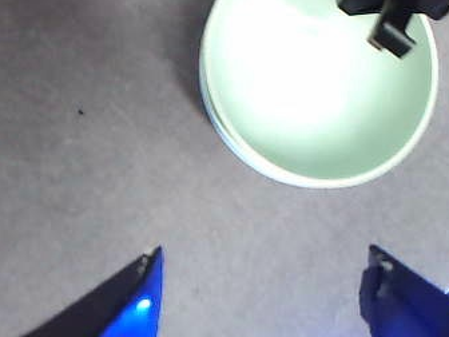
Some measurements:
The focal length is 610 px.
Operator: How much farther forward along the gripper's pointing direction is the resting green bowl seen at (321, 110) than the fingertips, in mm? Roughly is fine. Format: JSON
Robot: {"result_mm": 282}
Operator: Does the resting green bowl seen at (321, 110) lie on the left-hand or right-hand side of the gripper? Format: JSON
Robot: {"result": "right"}
